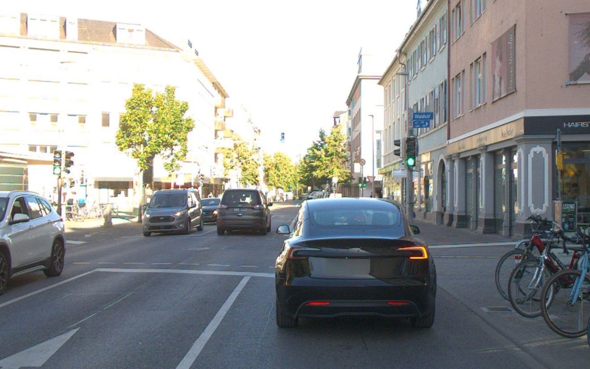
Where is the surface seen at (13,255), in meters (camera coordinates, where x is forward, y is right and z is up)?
(11.97, -4.55, -1.08)

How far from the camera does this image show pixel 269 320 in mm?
8866

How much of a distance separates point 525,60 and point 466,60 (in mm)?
8823

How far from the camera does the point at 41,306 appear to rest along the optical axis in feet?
33.6

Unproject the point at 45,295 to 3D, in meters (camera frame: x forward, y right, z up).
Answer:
(11.30, -3.80, -1.62)

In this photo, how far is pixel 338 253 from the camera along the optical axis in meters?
7.42

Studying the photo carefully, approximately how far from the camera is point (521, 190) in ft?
74.4

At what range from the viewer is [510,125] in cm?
2398

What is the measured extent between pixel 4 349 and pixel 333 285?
10.8 feet

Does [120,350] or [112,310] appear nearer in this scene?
[120,350]

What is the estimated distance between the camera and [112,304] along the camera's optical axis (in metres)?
10.1

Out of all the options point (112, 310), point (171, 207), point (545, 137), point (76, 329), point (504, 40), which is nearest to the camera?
point (76, 329)

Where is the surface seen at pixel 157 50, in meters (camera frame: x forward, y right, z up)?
(80.93, -15.20, 14.13)

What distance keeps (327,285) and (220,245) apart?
14.5 m

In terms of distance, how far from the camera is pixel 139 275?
13.7m

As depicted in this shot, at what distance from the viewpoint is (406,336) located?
757 centimetres

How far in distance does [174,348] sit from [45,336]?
5.69ft

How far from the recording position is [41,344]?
7.53 meters

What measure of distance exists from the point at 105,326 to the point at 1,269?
3757mm

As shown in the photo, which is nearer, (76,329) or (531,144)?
(76,329)

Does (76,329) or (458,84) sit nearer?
(76,329)

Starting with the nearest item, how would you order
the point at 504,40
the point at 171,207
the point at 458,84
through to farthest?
the point at 504,40 → the point at 171,207 → the point at 458,84

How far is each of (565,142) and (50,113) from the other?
6370cm
